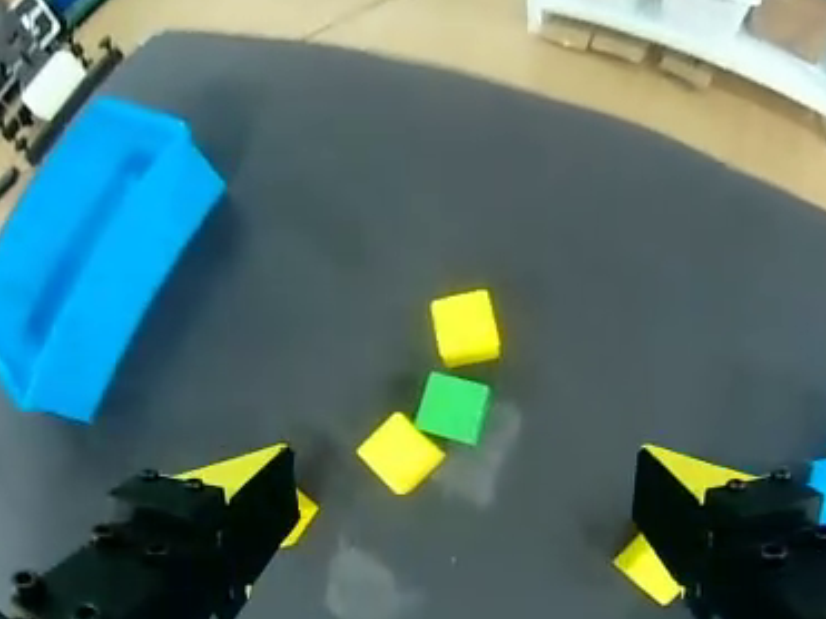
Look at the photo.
Before I pick it up, is the loose green cube at (450,408) wider than 2 inches?
No.
Looking at this photo, what's the depth of the loose green cube at (450,408)? Round it.
The depth is 9 inches.
What depth does the camera see the yellow cube at (397,450) at? Round it.
8 inches or so.
